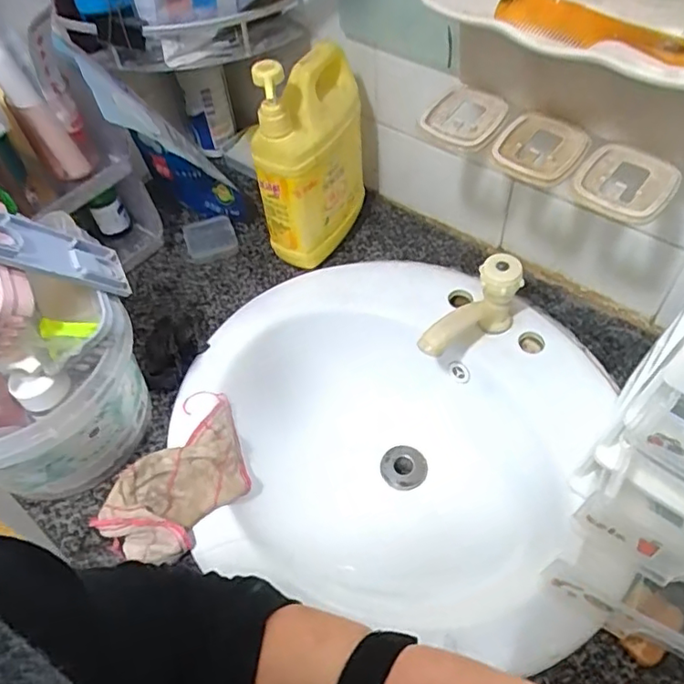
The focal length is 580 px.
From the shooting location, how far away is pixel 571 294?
70.7 centimetres

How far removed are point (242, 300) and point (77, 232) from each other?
9.62 inches

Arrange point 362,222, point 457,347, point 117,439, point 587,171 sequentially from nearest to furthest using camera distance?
point 587,171 → point 117,439 → point 457,347 → point 362,222

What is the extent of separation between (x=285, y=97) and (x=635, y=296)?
0.445 meters

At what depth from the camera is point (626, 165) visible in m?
0.472

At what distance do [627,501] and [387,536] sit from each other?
0.296 metres

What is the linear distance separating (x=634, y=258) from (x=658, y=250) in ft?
0.106

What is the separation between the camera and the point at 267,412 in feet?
2.260

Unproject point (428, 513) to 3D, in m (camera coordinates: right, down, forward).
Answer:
(0.108, 0.215, 0.730)

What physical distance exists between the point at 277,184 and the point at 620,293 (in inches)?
16.18

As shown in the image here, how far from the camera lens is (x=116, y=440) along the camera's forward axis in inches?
23.00

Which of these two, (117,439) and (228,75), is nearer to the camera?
(117,439)

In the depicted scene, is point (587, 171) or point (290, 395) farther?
point (290, 395)

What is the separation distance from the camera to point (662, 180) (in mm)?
458

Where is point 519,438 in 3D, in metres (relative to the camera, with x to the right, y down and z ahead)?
(0.212, 0.115, 0.699)

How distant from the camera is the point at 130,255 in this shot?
0.792 meters

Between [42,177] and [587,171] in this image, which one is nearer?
[587,171]

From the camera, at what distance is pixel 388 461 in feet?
2.411

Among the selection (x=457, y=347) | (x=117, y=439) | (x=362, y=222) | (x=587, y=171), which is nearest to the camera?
(x=587, y=171)

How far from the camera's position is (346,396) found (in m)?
0.722

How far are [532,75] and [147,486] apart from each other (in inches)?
19.89

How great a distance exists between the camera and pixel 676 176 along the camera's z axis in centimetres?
45.6

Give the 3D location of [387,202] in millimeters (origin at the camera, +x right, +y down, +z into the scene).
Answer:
(64, -196, 822)
